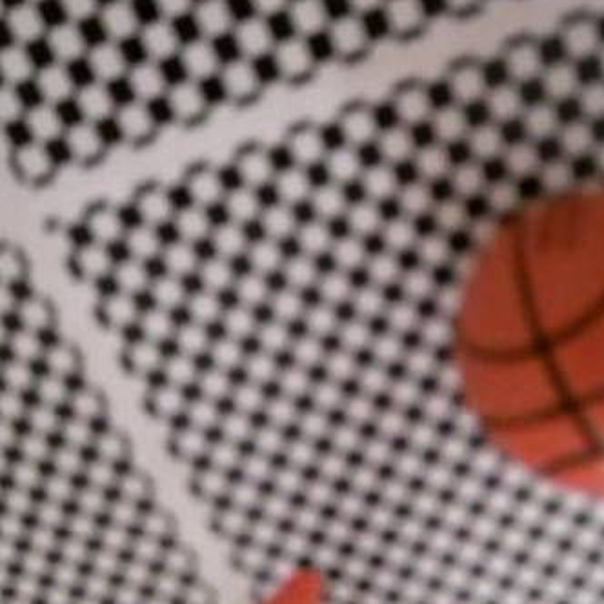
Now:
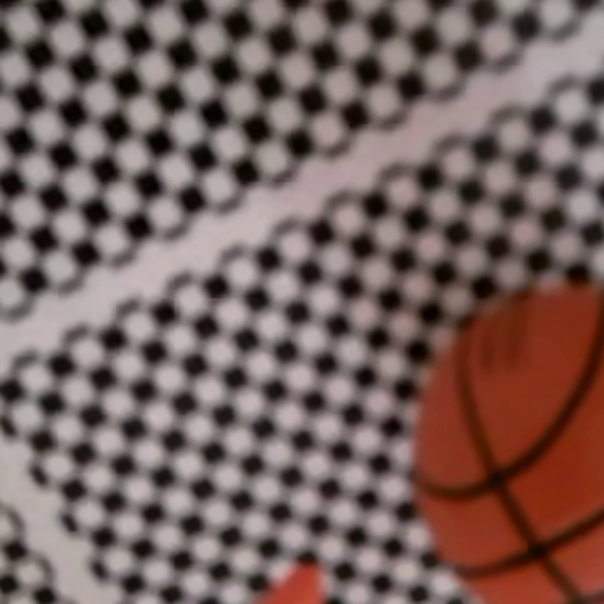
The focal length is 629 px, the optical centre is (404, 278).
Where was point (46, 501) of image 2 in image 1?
[106, 340]
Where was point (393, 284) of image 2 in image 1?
[446, 174]
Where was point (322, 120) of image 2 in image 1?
[400, 4]
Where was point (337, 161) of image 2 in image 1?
[410, 45]
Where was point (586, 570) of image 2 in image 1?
out of view
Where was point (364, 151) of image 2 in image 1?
[437, 39]
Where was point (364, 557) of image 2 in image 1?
[389, 416]
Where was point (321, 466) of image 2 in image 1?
[359, 337]
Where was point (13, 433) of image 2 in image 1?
[80, 275]
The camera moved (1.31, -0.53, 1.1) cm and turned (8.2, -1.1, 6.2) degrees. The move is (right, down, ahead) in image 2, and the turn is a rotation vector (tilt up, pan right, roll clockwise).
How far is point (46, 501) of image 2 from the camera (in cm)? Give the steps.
Match in image 1: (106, 340)
Lens distortion: small
Corrected for the turn = (106, 340) rotated by (-8.2, 1.1, -6.2) degrees = (126, 464)
Parallax in x = 126 - 46 = 80 px
Pixels from centre = 126 - 404 = -278 px
Depth = (focal length * move right - pixels from centre * move ahead) / parallax = (629 * 1.31 - (-278) * 1.1) / 80 = (823.99 - (-305.8)) / 80 = 1129.79 / 80 = 14.1 cm
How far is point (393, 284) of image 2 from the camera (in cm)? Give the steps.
Match in image 1: (446, 174)
Lens distortion: small
Corrected for the turn = (446, 174) rotated by (-8.2, 1.1, -6.2) degrees = (451, 260)
Parallax in x = 451 - 393 = 58 px
Pixels from centre = 451 - 404 = 47 px
Depth = (focal length * move right - pixels from centre * move ahead) / parallax = (629 * 1.31 - 47 * 1.1) / 58 = (823.99 - 51.7) / 58 = 772.29 / 58 = 13.3 cm
